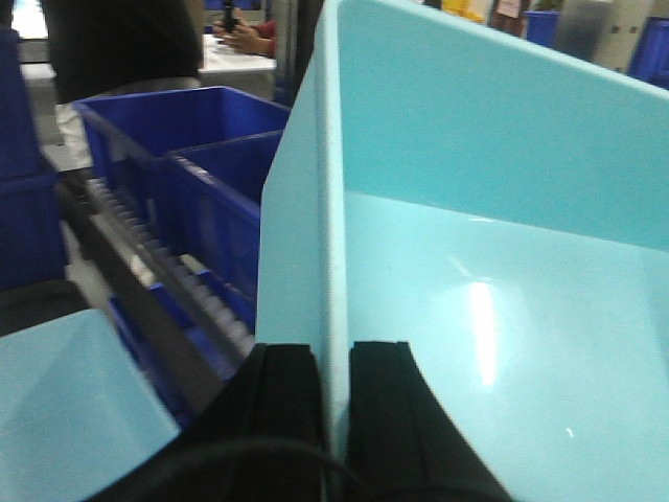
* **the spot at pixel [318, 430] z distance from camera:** 3 in
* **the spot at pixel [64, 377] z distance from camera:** 20 in
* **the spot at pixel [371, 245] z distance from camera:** 10 in
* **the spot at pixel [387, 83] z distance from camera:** 9 in
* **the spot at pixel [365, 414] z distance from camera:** 3 in
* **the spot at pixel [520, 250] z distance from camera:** 11 in
